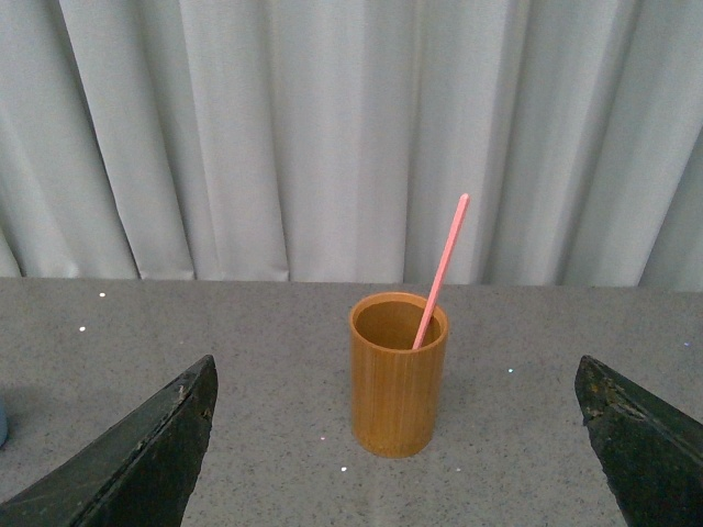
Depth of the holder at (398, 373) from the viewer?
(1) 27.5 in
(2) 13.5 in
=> (2) 13.5 in
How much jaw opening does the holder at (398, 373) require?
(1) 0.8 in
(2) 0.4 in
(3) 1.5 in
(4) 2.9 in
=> (4) 2.9 in
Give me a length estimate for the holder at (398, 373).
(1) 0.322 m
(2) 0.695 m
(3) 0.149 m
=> (3) 0.149 m
